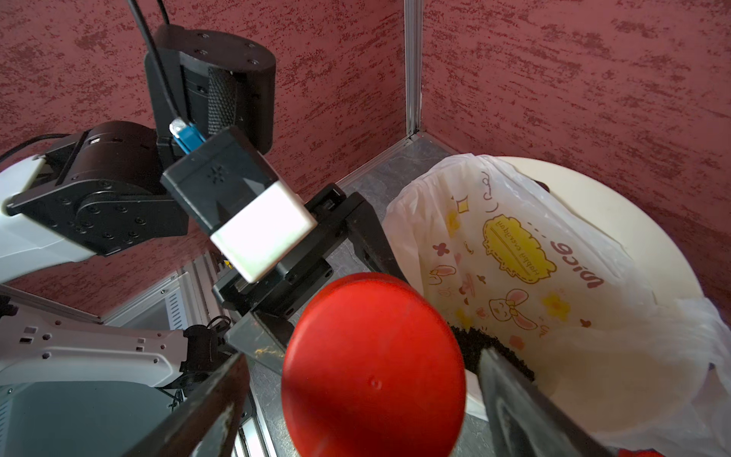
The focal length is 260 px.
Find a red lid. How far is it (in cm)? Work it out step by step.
Position in the image: (374, 373)
Endpoints: (283, 365), (463, 365)
Size in pixels = 463 − 283 = 180 px
Physical size ≈ 6.2 cm
Distance = focal length × physical size / size in pixels = 260 × 6.2 / 180 = 9.0 cm
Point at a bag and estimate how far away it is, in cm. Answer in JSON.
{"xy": [521, 273], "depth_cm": 36.1}
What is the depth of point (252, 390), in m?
0.495
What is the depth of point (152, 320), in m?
0.613
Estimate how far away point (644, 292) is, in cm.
24.4
